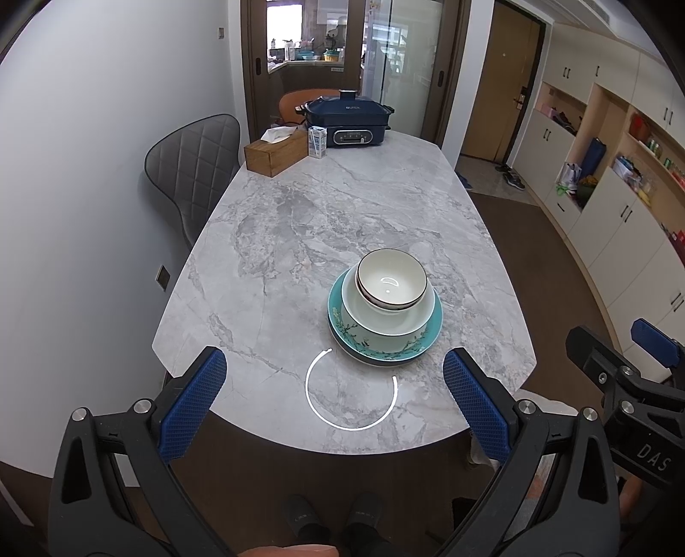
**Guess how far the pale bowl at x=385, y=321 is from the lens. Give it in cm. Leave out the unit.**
39.7

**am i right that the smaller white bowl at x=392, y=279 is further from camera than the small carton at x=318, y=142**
no

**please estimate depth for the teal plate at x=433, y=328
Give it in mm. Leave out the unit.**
440

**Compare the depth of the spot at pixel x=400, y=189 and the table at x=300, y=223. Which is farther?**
spot at pixel x=400, y=189

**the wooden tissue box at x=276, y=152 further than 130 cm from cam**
no

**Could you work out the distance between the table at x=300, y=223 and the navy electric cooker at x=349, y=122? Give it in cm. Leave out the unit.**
50.0

